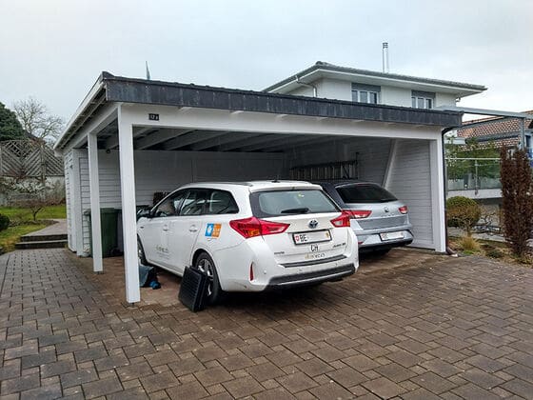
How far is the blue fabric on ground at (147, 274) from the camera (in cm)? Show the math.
Endpoints: (144, 264), (144, 287)
Actual size ≈ 35.0 cm
Apparent size = 287 - 264 = 23 px
Focal length ≈ 400 px
Distance = focal length × actual size / apparent size = 400 × 35.0 / 23 = 608.7 cm
